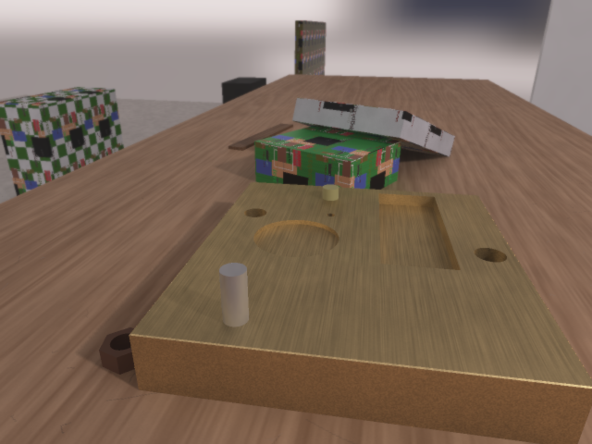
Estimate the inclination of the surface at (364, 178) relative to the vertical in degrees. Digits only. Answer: 0
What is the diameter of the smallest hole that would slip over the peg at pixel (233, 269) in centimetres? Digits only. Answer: 1
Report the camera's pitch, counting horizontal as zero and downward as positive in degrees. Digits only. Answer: 24
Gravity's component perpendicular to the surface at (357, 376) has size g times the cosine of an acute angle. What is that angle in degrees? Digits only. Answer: 90
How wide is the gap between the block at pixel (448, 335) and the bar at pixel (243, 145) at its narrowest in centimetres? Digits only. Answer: 22
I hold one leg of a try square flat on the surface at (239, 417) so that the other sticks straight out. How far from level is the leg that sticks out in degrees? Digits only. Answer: 90
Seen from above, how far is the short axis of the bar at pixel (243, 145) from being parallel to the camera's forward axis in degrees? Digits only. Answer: 67
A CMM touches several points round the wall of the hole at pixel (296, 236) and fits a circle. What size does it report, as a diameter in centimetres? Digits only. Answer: 5
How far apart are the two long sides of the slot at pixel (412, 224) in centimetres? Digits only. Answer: 4
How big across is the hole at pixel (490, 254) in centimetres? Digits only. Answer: 2
